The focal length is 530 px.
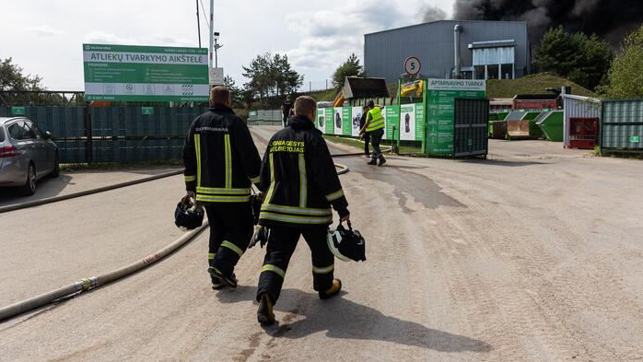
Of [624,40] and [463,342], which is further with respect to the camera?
[624,40]

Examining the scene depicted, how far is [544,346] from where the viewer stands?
11.6 feet

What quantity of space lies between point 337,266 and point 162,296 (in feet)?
5.86

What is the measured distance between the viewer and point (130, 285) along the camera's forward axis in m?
5.15

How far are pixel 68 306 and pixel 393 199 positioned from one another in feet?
19.9

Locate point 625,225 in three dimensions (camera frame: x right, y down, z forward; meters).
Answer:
(4.29, 0.63, 7.35)

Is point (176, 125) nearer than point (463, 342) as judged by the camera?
No

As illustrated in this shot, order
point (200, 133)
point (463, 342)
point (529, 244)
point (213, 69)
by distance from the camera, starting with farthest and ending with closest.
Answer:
1. point (213, 69)
2. point (529, 244)
3. point (200, 133)
4. point (463, 342)

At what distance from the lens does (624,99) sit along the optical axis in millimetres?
19448

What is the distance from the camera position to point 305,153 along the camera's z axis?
4.10 meters

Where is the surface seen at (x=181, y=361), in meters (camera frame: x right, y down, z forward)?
(-0.90, 1.16, 3.47)

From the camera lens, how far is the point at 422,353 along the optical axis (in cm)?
349

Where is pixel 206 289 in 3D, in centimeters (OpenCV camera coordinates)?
(-105, 100, 492)

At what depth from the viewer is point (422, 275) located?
5.15 m

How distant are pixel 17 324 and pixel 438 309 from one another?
3.30 metres

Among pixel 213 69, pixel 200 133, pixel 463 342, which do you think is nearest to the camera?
pixel 463 342

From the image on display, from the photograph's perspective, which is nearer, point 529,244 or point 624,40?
point 529,244

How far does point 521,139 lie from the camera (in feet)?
108

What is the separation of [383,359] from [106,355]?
184 cm

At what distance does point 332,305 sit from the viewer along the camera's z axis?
4424mm

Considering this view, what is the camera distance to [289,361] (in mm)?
3429

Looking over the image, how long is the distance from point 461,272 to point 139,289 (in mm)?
3085

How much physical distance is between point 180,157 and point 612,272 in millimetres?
14138
